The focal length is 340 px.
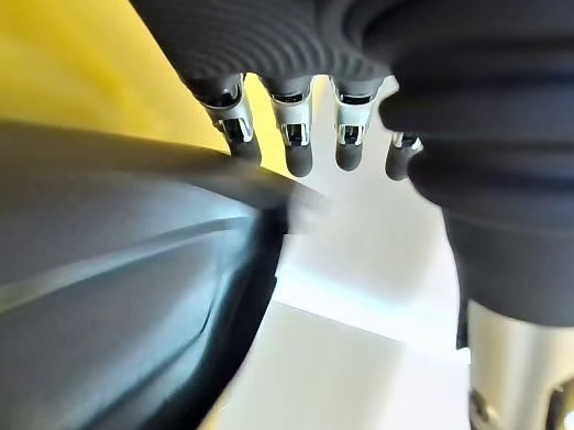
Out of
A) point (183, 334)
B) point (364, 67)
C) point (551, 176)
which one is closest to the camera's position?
point (551, 176)

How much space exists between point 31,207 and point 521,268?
4.36 inches

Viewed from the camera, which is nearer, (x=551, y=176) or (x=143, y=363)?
(x=551, y=176)

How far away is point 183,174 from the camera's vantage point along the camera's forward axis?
0.120 m

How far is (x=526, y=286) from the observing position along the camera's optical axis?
0.194ft

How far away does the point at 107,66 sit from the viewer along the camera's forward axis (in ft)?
0.619

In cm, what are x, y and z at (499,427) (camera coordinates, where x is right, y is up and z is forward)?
(4.9, -4.9, 7.2)

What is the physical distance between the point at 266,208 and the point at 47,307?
3.27 inches

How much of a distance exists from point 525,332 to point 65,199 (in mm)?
113

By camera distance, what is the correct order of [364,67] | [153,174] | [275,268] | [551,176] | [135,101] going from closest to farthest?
[551,176] → [364,67] → [153,174] → [275,268] → [135,101]

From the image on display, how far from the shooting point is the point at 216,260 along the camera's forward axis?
0.141 meters

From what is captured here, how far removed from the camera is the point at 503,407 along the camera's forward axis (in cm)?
7.0

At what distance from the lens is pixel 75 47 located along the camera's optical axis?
177mm

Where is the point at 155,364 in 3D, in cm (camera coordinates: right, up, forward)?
(-5.0, -5.8, 13.3)

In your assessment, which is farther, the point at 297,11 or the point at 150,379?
the point at 150,379

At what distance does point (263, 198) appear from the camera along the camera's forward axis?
5.91 inches

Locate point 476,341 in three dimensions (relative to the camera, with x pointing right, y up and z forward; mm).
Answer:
(42, -28, 71)

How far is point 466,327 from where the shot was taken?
74 mm

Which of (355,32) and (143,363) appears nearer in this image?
(355,32)

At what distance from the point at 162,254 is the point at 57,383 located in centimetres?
5.0

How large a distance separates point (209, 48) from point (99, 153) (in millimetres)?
50

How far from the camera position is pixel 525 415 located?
68 mm

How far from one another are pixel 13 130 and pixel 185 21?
63 millimetres
